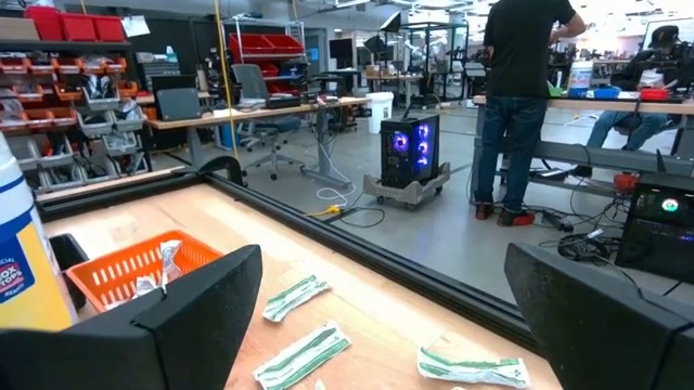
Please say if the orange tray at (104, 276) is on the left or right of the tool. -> left
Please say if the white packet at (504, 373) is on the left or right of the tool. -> right
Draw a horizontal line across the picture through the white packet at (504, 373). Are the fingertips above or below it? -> Above.
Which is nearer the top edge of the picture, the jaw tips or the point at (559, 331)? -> The jaw tips.
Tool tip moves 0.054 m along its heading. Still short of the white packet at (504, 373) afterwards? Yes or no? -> Yes.
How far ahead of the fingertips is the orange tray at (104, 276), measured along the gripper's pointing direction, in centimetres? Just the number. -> 21.1
